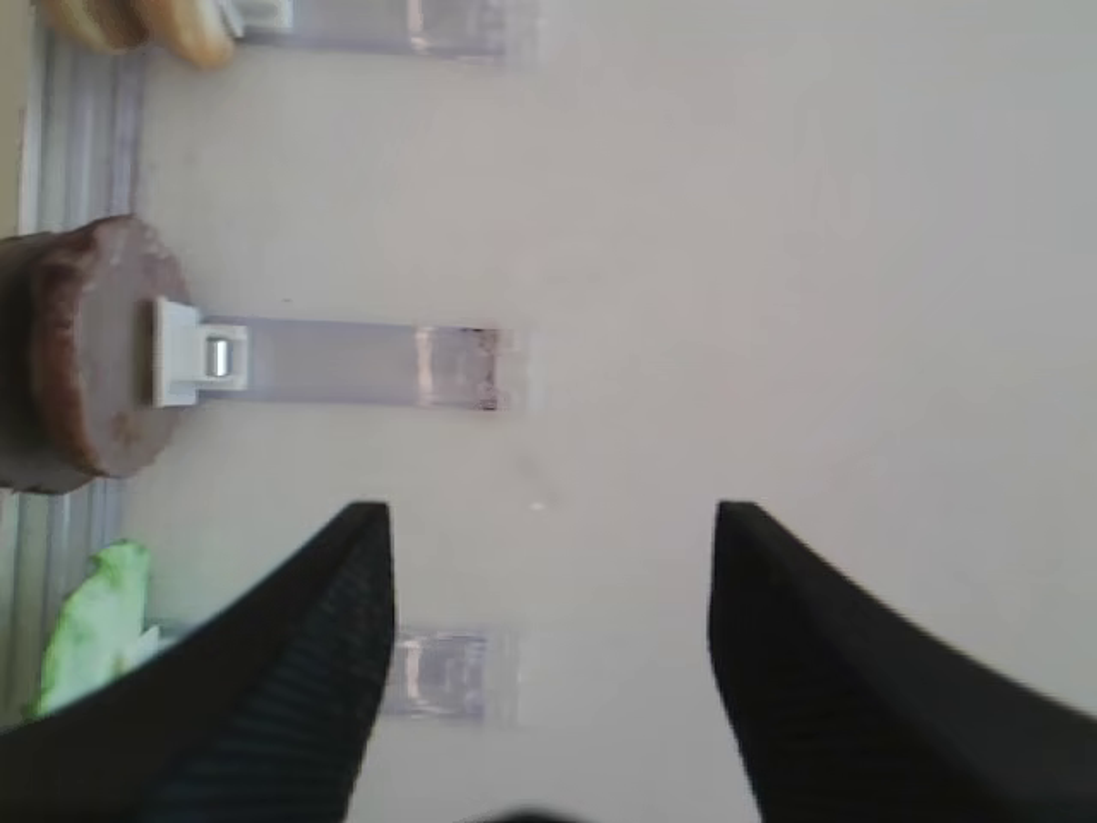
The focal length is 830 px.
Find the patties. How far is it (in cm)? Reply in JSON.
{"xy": [95, 352], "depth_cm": 25.9}
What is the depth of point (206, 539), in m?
0.340
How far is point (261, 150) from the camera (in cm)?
34.6
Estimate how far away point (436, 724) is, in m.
0.342
